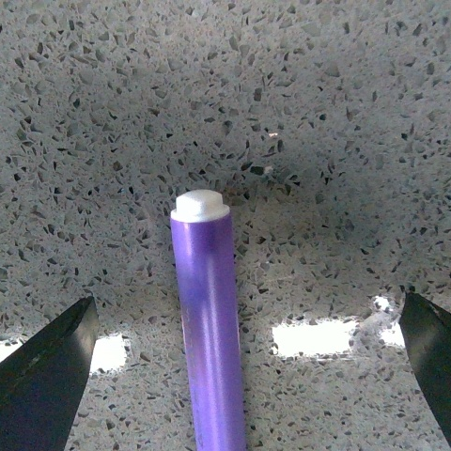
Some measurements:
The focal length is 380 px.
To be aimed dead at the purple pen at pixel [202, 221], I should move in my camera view up.
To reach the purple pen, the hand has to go left.
